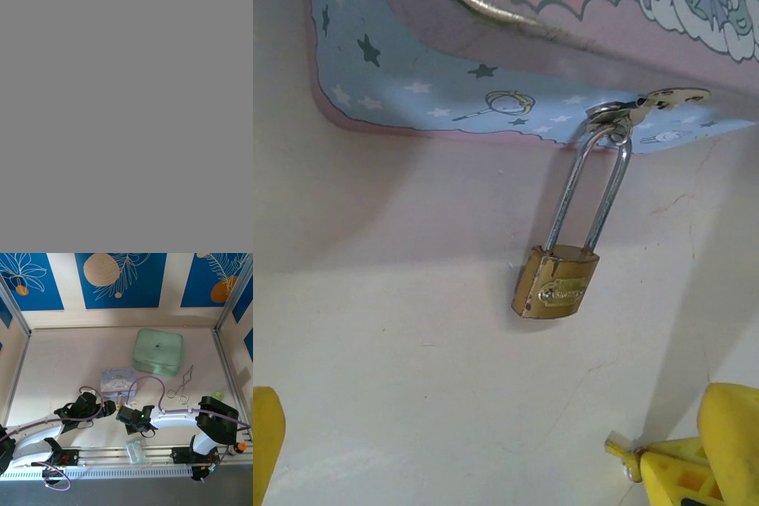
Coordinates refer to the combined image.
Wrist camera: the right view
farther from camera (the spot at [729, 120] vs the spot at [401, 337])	the spot at [729, 120]
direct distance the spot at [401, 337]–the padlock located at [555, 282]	6 cm
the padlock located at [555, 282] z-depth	15 cm
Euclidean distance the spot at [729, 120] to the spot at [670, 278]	9 cm
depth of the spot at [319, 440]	12 cm
